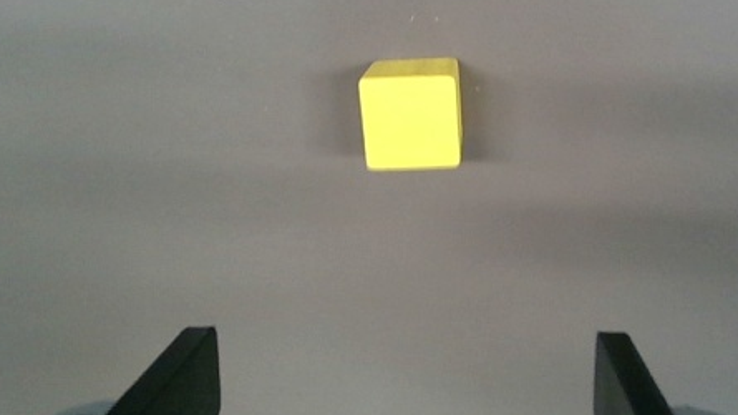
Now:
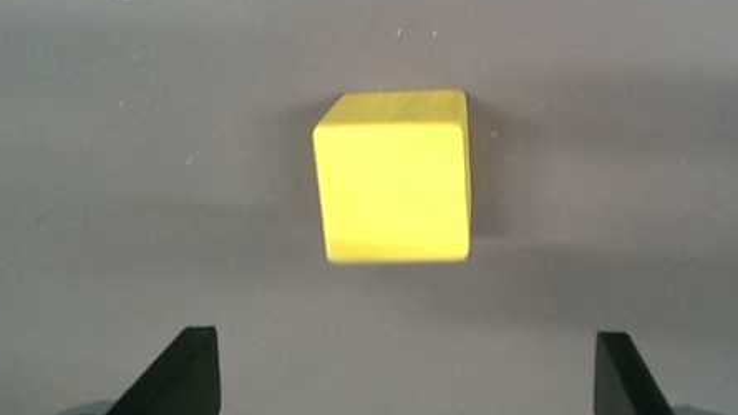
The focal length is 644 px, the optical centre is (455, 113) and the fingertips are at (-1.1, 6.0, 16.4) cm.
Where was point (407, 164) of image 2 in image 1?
[420, 103]
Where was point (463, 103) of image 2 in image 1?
[456, 66]
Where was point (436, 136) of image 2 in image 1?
[439, 84]
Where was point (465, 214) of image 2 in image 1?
[457, 137]
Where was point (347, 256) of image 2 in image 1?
[380, 165]
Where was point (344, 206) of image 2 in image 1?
[379, 131]
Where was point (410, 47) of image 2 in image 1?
[419, 29]
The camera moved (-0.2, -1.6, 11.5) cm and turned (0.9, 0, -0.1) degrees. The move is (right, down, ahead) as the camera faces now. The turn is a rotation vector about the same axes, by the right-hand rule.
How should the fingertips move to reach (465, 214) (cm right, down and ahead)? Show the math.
Match in image 1: (457, 137)
Lens distortion: small
Without the rotation = (457, 137) rotated by (-0.9, 0, 0.1) degrees = (457, 147)
Parallax in y = 147 - 214 = -67 px
Pixels from centre = 147 - 113 = 34 px
Depth = (focal length × move down - pixels from centre × move ahead) / parallax = (644 × (-1.6) - 34 × 11.5) / (-67) = (-1030.4 - 391) / (-67) = -1421.4 / (-67) = 21.2 cm
Right of the camera = (x - centre x) × depth / focal length = (465 - 455) × 21.2 / 644 = 0.3 cm
Down from the camera = (y - centre y) × depth / focal length = (214 - 113) × 21.2 / 644 = 3.3 cm
From the fingertips = (right, down, depth) - fingertips = (0.3, 3.3, 21.2) - (-1.1, 6.0, 16.4) = (1.4, -2.7, 4.8) cm
Would closing now pinch that exact spot? no
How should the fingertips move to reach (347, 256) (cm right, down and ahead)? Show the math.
Match in image 1: (380, 165)
Lens distortion: small
Without the rotation = (380, 165) rotated by (-0.9, 0, 0.1) degrees = (380, 175)
Parallax in y = 175 - 256 = -81 px
Pixels from centre = 175 - 113 = 62 px
Depth = (focal length × move down - pixels from centre × move ahead) / parallax = (644 × (-1.6) - 62 × 11.5) / (-81) = (-1030.4 - 713) / (-81) = -1743.4 / (-81) = 21.5 cm
Right of the camera = (x - centre x) × depth / focal length = (347 - 455) × 21.5 / 644 = -3.6 cm
Down from the camera = (y - centre y) × depth / focal length = (256 - 113) × 21.5 / 644 = 4.8 cm
From the fingertips = (right, down, depth) - fingertips = (-3.6, 4.8, 21.5) - (-1.1, 6.0, 16.4) = (-2.5, -1.2, 5.1) cm
Would closing now pinch that exact spot? no
